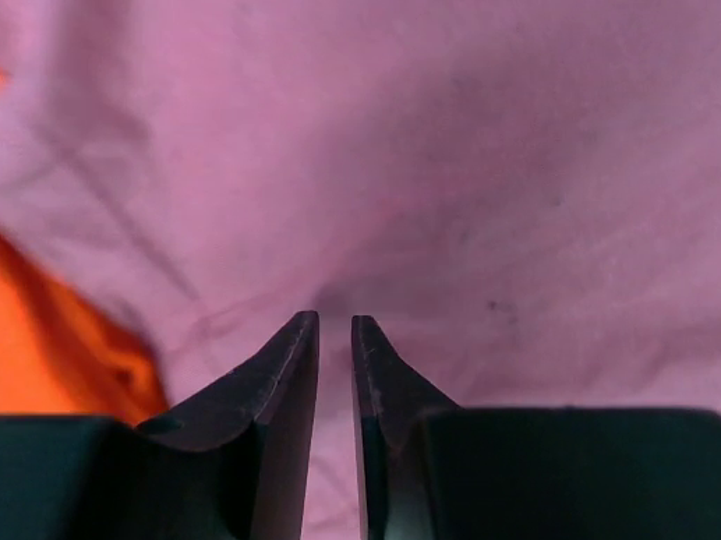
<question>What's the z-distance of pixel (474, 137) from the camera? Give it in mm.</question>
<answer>133 mm.</answer>
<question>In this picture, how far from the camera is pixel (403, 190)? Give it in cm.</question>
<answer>14.2 cm.</answer>
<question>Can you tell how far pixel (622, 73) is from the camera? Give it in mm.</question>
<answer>121 mm.</answer>
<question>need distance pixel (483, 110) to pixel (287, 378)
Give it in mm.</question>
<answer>79 mm.</answer>
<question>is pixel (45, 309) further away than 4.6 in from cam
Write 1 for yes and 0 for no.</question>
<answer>1</answer>
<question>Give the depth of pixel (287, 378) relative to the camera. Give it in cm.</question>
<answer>9.7 cm.</answer>
